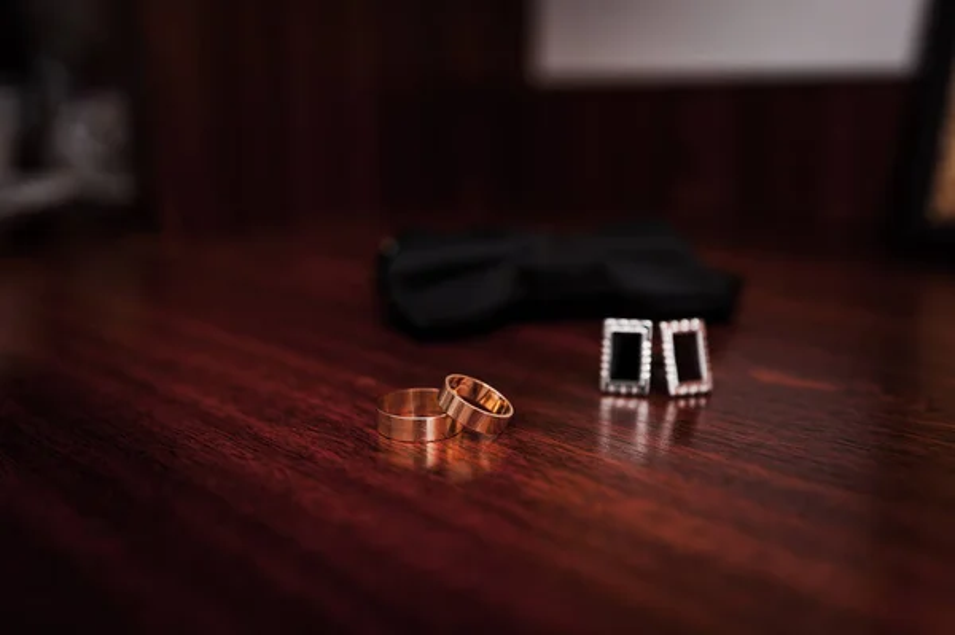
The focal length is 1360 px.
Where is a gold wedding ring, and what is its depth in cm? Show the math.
Position in the image: (414, 416)
Opposite edges: (378, 409), (460, 427)
Size in pixels = sqrt((460 - 378)^2 + (427 - 409)^2) = 84 px
Real size: about 2.1 cm
Depth = focal length * real size / size in pixels = 1360 * 2.1 / 84 = 34.0 cm
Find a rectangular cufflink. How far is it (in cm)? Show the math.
Position in the image: (626, 357)
Opposite edges: (623, 393), (629, 320)
Size in pixels = sqrt((629 - 623)^2 + (393 - 320)^2) = 73 px
Real size: about 2.0 cm
Depth = focal length * real size / size in pixels = 1360 * 2.0 / 73 = 37.3 cm
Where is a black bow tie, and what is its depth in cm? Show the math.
Position in the image: (545, 279)
Opposite edges: (379, 282), (736, 279)
Size in pixels = sqrt((736 - 379)^2 + (282 - 279)^2) = 357 px
Real size: about 11.8 cm
Depth = focal length * real size / size in pixels = 1360 * 11.8 / 357 = 45.0 cm
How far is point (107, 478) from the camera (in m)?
0.308
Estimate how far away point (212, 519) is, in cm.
28.9
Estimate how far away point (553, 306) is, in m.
0.456
